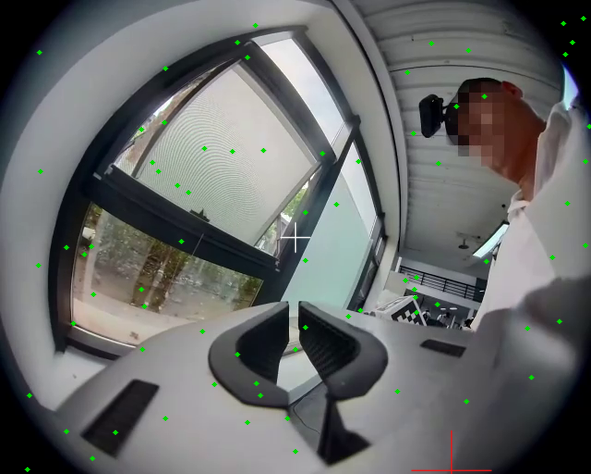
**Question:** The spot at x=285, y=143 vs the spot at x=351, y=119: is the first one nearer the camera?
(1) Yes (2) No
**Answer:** 1

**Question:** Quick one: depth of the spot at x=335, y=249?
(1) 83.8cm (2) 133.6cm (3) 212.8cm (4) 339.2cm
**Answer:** 2

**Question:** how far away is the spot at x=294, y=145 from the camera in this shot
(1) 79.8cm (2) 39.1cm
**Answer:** 1

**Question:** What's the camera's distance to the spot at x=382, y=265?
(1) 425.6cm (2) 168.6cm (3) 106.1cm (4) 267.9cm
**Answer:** 4

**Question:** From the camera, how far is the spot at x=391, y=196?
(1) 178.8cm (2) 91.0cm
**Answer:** 1

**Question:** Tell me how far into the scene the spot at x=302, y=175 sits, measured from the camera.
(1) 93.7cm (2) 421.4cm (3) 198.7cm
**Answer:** 1

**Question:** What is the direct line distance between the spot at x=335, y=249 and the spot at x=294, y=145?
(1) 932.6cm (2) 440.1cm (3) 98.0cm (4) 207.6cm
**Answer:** 3

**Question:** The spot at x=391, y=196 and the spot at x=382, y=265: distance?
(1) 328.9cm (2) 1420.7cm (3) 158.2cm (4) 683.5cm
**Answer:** 3

